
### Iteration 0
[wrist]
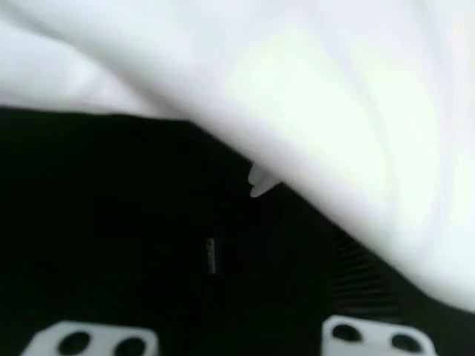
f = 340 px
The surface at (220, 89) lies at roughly 127 mm from the camera.
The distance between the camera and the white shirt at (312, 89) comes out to 132 mm.
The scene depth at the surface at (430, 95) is 138 mm.

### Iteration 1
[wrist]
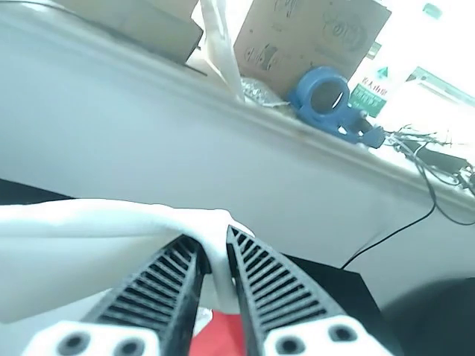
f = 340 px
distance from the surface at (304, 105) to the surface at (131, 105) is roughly 230 mm
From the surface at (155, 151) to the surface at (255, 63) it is 185 mm.
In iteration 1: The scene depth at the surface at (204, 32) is 412 mm.

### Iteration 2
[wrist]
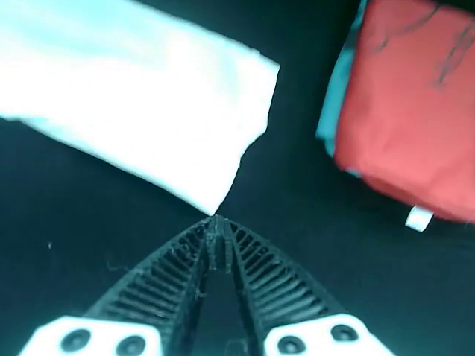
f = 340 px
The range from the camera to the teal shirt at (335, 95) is 277 mm.
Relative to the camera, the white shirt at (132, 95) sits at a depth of 280 mm.
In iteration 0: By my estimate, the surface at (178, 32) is 126 mm from the camera.
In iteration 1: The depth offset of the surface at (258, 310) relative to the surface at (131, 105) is -345 mm.

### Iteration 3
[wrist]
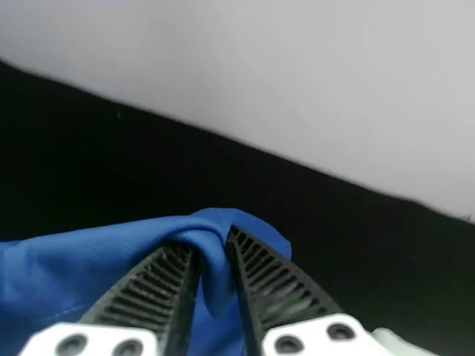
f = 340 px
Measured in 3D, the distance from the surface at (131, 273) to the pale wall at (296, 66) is 248 mm.
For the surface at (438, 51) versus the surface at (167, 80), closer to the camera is the surface at (438, 51).
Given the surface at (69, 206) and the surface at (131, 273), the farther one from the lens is the surface at (69, 206).
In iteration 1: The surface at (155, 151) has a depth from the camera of 475 mm.
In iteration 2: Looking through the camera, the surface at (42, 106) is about 274 mm away.
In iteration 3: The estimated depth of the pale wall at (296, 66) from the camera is 296 mm.
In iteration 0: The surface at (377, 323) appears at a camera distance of 86 mm.
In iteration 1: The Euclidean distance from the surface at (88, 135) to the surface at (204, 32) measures 203 mm.
